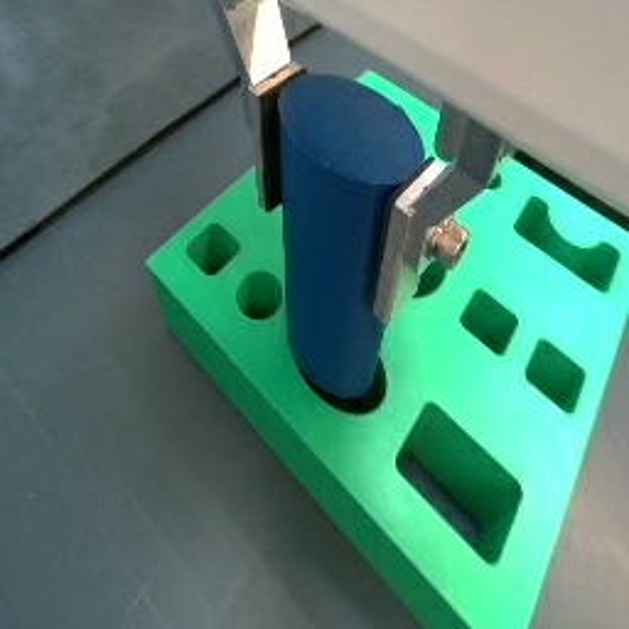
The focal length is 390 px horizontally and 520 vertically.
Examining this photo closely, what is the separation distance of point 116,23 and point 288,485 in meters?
0.318

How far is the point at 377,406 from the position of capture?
219mm

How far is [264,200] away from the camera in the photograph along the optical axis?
0.148 m

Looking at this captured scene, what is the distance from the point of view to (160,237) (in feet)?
0.995

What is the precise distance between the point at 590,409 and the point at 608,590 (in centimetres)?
7.6

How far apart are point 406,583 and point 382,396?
0.224 ft

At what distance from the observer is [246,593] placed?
19.6cm

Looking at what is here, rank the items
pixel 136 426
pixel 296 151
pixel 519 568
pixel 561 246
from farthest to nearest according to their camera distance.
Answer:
1. pixel 561 246
2. pixel 136 426
3. pixel 519 568
4. pixel 296 151

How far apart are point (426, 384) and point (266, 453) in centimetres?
9.7

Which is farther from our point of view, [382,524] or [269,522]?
[269,522]

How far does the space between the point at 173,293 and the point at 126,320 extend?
0.233 feet

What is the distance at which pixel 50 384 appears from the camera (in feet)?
0.797

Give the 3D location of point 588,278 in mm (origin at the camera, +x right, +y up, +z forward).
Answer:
(200, 20, 271)

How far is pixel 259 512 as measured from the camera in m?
0.215

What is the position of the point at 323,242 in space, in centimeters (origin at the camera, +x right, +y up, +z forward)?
(0.5, 1.9, 12.8)

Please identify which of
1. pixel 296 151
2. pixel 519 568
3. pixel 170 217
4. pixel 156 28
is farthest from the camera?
pixel 156 28

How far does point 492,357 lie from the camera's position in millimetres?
209

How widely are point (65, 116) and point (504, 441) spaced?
0.354m

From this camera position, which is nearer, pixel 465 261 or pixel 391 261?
pixel 391 261

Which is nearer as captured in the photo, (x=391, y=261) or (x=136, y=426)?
(x=391, y=261)

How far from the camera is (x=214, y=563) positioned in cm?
20.2

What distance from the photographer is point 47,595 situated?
0.192m

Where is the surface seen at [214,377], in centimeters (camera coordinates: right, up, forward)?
(-5.8, -2.8, 24.0)
